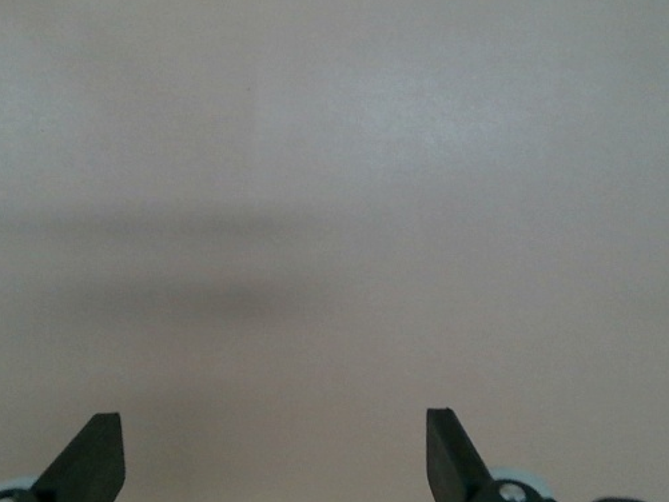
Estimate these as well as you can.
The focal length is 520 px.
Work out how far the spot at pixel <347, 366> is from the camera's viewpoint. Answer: 63.5 centimetres
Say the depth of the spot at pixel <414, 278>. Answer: 61.8 centimetres
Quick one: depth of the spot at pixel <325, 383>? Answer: 63.9 centimetres
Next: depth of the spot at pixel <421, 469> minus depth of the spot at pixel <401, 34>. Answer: 8.6 centimetres
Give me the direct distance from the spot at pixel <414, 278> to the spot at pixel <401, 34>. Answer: 27.9 centimetres
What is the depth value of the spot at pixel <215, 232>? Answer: 60.8 centimetres
